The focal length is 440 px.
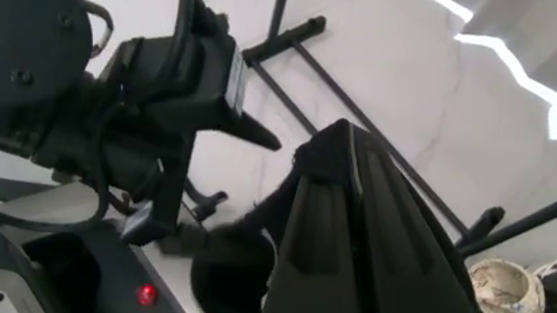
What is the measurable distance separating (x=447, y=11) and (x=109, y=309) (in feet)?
4.40

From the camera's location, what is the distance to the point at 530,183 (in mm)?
1182

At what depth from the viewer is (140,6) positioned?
1.16 m

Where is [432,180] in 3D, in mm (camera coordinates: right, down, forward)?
(406, 64, 1122)

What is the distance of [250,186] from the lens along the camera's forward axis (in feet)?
3.31

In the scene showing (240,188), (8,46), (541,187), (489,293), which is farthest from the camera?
(541,187)

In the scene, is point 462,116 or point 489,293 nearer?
point 489,293

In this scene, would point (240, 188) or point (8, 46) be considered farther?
point (240, 188)

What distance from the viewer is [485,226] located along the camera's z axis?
105.9 cm

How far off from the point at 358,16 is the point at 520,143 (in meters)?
0.62

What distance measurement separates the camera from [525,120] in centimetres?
127.9

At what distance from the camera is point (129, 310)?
2.037ft

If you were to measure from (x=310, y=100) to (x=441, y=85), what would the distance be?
42.9cm

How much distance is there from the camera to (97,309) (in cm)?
61.6

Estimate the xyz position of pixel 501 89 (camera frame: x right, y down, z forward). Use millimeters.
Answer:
(699, -211, 1314)

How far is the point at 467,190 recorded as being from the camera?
3.707 ft

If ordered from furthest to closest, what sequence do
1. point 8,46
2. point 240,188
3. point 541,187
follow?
point 541,187, point 240,188, point 8,46

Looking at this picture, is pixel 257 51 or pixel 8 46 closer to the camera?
pixel 8 46

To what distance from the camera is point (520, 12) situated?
4.225 feet

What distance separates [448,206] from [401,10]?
672 mm

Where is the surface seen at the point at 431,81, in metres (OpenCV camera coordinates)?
(0.458, -0.226, 1.274)

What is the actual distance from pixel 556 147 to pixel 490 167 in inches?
10.65

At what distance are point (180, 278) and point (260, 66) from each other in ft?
2.19
